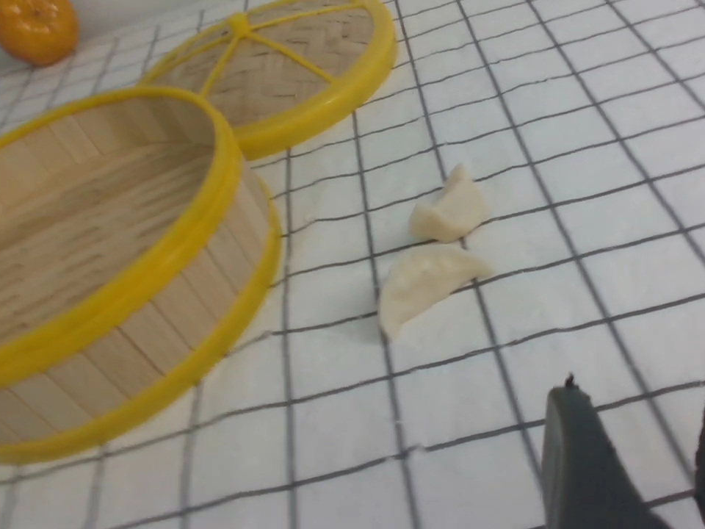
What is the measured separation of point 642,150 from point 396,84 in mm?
190

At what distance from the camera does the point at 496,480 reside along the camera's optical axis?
0.784 feet

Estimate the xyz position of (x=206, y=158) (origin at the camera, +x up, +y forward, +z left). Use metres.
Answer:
(0.066, 0.419, 0.090)

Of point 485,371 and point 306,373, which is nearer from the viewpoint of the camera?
point 485,371

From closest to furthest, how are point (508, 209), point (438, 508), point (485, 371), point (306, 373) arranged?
point (438, 508) < point (485, 371) < point (306, 373) < point (508, 209)

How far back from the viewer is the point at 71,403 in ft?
1.006

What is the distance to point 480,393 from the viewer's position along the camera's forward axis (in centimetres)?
26.8

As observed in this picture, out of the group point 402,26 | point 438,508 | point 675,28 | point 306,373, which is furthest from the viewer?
point 402,26

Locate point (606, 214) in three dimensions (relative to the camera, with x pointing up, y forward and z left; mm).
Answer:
(24, 315, -122)

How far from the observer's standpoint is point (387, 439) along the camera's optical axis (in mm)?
268

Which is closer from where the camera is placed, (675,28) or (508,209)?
(508,209)

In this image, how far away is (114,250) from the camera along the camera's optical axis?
38.5 centimetres

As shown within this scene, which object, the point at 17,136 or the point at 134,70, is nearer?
the point at 17,136

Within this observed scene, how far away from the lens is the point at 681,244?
0.288 metres

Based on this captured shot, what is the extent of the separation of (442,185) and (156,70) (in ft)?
1.013

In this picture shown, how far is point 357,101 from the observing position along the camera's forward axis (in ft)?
1.518

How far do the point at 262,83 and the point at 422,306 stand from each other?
0.791 ft

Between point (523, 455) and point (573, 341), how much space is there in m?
0.055

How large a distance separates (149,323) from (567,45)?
1.044 ft

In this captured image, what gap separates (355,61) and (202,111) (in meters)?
0.134

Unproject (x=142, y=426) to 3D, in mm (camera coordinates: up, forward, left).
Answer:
(-77, 321, 99)

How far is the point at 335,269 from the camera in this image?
35.2 cm

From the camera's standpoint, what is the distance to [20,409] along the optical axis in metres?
0.303
